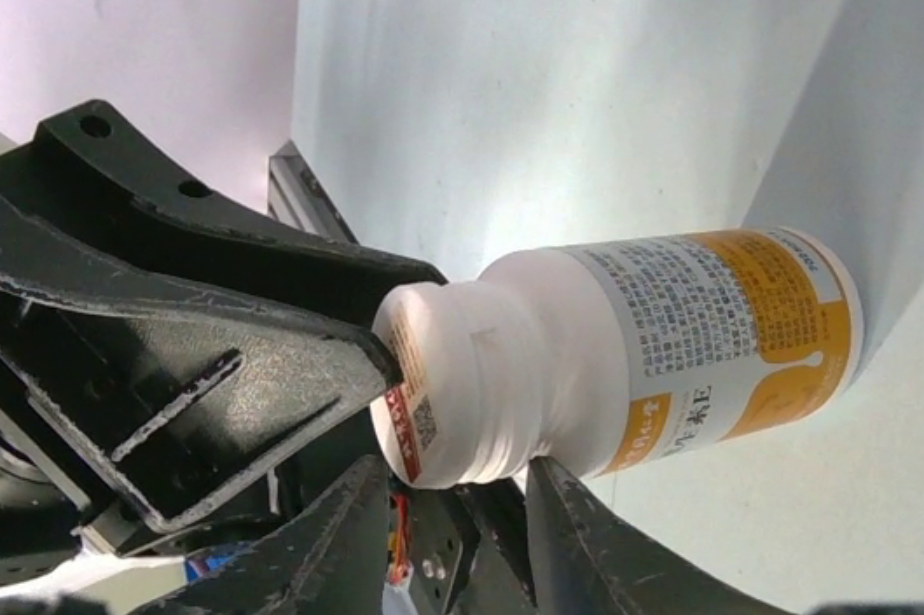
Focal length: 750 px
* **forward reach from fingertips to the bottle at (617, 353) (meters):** 0.013
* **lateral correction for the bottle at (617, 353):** right
